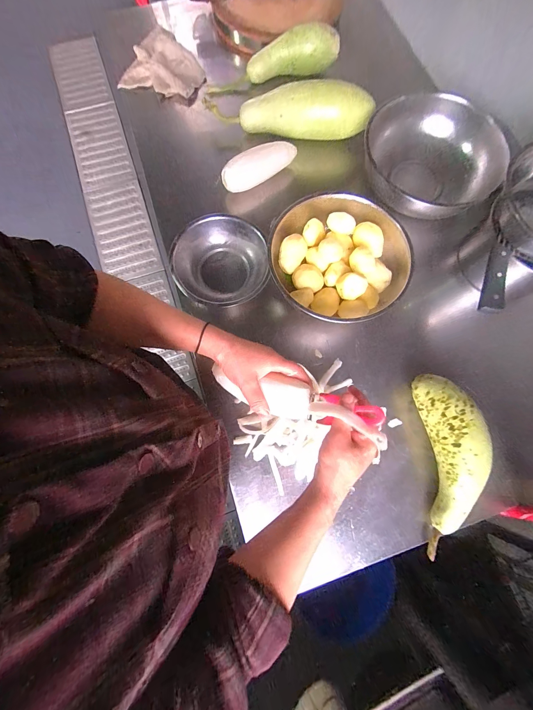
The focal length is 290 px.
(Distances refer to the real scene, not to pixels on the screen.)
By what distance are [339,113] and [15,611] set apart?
0.840m

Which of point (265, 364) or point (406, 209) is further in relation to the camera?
point (406, 209)

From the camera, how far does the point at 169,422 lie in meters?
0.249

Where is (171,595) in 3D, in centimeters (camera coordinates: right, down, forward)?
(-6.4, 16.1, 19.2)

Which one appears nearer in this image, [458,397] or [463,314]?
[458,397]

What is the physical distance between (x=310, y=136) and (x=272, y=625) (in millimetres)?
869

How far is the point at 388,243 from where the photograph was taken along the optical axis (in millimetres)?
565

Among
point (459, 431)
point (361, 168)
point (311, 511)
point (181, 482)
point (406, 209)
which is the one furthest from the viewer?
point (361, 168)

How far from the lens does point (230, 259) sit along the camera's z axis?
1.946 feet

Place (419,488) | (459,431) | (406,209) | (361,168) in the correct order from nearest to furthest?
(459,431) < (419,488) < (406,209) < (361,168)

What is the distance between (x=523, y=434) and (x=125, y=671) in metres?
0.760

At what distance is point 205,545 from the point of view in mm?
240

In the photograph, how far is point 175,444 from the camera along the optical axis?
9.61 inches

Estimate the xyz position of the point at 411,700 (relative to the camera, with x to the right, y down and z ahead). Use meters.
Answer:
(0.285, 0.680, 0.566)

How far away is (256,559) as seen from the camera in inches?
11.77

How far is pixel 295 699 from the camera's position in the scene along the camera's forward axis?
90.3 cm

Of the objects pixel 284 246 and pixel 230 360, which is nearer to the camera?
pixel 230 360

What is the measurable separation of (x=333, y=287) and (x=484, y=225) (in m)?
0.328

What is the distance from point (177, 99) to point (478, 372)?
0.992m

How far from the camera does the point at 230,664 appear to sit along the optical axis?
24.0 centimetres

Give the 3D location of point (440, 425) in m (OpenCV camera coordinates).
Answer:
(0.277, 0.112, 0.457)

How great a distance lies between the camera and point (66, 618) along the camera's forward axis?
0.480ft

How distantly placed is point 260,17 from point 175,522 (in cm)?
129.5
